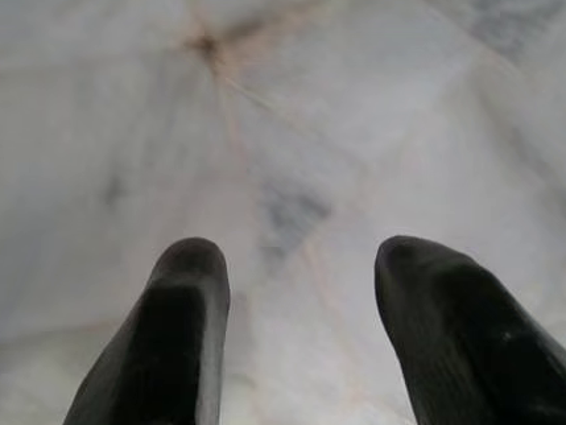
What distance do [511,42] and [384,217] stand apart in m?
0.30

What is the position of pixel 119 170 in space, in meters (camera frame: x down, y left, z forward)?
(-0.052, 0.204, 0.653)

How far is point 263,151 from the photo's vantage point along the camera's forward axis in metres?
0.68

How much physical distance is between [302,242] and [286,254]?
2.5 cm

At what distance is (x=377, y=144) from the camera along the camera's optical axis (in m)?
0.70

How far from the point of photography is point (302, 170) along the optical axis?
2.239 feet

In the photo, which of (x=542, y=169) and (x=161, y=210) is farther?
(x=542, y=169)

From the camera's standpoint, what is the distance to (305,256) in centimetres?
67.4

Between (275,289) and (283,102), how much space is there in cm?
23.8

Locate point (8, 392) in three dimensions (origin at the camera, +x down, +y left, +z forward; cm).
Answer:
(21.6, 32.9, 61.3)

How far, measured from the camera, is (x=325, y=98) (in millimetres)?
694

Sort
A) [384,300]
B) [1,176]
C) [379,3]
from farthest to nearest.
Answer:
[379,3] → [1,176] → [384,300]

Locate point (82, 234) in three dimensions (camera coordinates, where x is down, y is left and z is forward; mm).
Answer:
(27, 247, 640)

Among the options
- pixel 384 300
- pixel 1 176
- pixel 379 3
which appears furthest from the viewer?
pixel 379 3

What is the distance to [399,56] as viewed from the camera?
712 mm

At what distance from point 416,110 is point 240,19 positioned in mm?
256

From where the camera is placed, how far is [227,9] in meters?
0.69

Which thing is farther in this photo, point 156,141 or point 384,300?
point 156,141

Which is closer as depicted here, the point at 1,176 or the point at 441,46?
the point at 1,176

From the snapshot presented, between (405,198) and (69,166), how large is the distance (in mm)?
426

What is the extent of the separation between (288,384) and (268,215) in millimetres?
211

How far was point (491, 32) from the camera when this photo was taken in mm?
740

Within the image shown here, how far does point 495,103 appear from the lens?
2.394 ft
